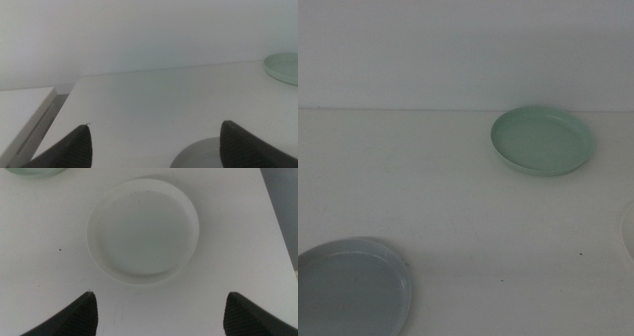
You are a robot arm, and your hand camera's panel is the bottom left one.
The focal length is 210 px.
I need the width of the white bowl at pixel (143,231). 19.5cm.
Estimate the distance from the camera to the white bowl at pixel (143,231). 37.0cm.
